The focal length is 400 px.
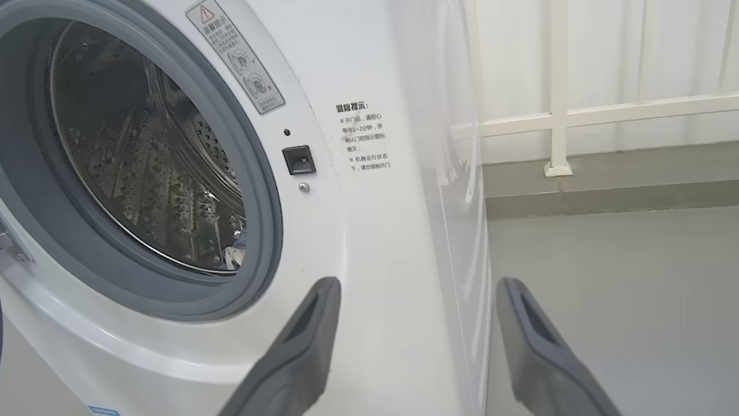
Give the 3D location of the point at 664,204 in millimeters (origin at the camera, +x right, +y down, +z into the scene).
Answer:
(670, -10, 831)

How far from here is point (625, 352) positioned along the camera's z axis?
55.7 centimetres

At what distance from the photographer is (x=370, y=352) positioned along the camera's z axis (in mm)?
342

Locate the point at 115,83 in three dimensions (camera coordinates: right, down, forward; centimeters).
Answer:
(-35.7, -17.6, 58.7)

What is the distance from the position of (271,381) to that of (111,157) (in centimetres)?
57.6

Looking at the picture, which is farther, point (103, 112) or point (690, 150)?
point (690, 150)

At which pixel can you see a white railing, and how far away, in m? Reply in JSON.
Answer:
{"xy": [696, 105], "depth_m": 0.805}

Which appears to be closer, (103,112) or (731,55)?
(103,112)

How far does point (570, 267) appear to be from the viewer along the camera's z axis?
0.76 metres

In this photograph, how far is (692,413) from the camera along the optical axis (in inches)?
17.57

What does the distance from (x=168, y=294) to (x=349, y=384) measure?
8.85 inches

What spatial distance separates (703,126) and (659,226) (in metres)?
0.32

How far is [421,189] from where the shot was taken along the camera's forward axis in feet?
0.84

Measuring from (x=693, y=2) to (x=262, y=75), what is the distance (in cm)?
93.1

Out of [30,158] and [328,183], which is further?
[30,158]

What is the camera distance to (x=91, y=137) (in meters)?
0.52

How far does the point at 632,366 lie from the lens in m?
0.53

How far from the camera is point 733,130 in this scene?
2.854ft
